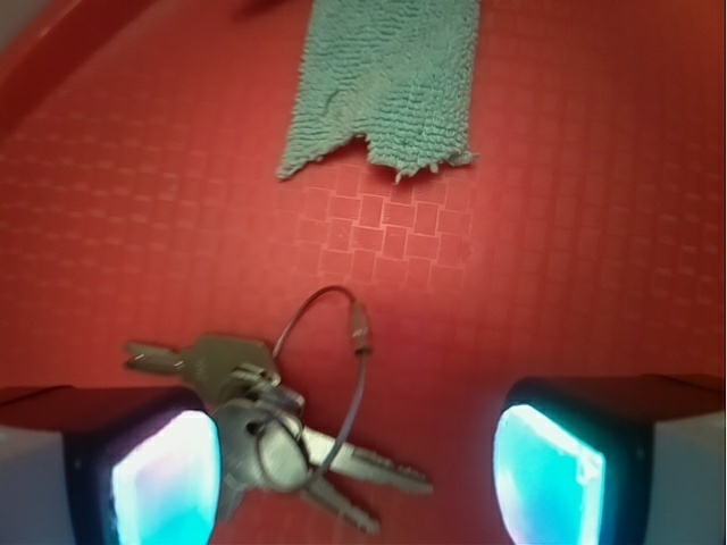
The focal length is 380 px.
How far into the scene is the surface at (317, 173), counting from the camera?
115 mm.
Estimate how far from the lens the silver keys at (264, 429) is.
105 mm.
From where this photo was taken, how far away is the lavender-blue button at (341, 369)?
No lavender-blue button visible.
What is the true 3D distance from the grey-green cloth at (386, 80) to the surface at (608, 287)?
89 mm.
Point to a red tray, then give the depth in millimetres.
(591, 227), 109 mm
